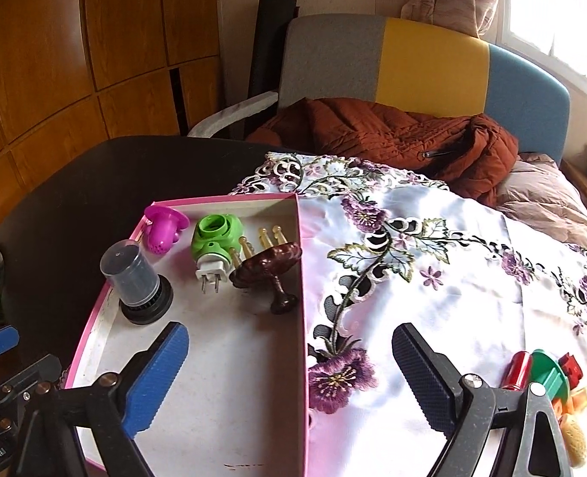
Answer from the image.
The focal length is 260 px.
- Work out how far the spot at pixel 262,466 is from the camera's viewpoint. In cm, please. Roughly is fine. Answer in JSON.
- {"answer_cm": 13}
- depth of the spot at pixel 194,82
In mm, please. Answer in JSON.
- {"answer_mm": 1056}
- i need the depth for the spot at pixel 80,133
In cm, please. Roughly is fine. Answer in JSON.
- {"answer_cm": 66}
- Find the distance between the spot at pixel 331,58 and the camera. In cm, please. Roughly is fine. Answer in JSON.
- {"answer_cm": 78}
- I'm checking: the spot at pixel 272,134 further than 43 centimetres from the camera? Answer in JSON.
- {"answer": true}
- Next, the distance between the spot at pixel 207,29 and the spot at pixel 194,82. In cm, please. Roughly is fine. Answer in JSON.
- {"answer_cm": 33}
